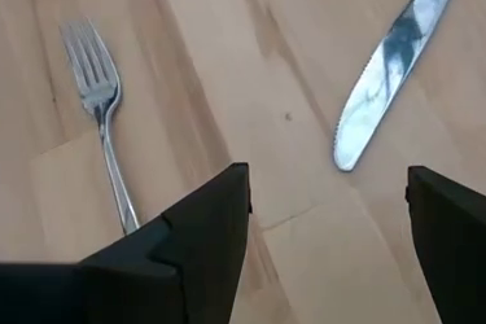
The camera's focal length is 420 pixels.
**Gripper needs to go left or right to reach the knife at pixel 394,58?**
Hmm, right.

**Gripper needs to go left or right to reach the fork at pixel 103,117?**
Hmm, left.

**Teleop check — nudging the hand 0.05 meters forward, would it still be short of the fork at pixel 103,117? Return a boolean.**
True

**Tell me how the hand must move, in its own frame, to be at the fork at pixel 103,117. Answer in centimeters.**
The gripper should go 10.3 centimeters left, 2.1 centimeters down and 9.3 centimeters forward.

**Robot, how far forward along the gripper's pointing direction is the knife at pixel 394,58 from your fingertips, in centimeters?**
9.7 centimeters forward.

